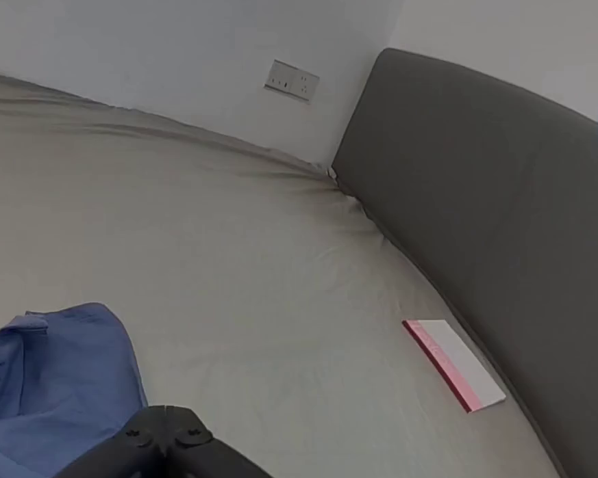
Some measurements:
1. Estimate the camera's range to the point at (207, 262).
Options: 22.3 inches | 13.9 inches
22.3 inches
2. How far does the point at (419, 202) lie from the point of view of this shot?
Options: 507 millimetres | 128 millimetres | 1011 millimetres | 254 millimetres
1011 millimetres
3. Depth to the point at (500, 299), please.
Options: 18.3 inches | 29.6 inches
29.6 inches
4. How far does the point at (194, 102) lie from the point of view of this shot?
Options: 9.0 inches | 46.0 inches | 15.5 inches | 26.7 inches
46.0 inches
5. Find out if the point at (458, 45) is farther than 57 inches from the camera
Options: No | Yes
No
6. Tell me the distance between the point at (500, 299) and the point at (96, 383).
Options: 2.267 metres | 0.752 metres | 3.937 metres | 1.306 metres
0.752 metres
